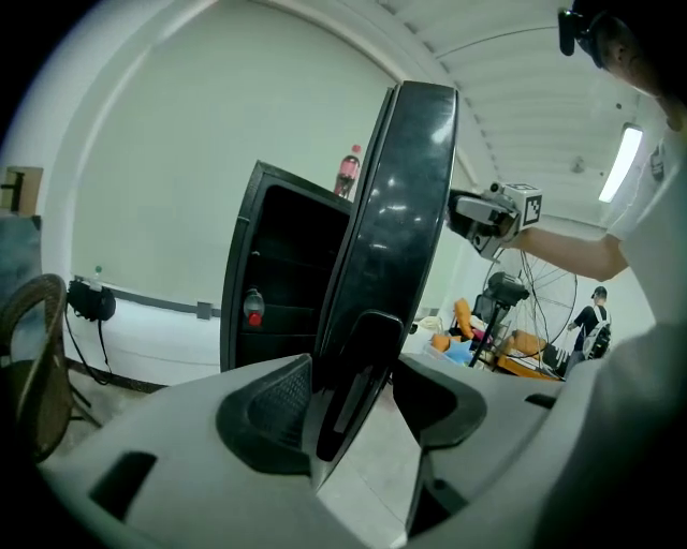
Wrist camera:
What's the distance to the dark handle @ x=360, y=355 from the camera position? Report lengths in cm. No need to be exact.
9 centimetres.
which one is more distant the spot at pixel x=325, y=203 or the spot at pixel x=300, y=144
The spot at pixel x=300, y=144.
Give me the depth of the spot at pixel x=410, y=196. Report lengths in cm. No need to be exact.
8 centimetres.
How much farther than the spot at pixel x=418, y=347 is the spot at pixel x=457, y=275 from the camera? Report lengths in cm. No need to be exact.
47 centimetres.
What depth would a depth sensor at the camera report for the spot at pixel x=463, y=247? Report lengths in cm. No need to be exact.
205 centimetres.
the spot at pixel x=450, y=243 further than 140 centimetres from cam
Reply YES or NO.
YES.
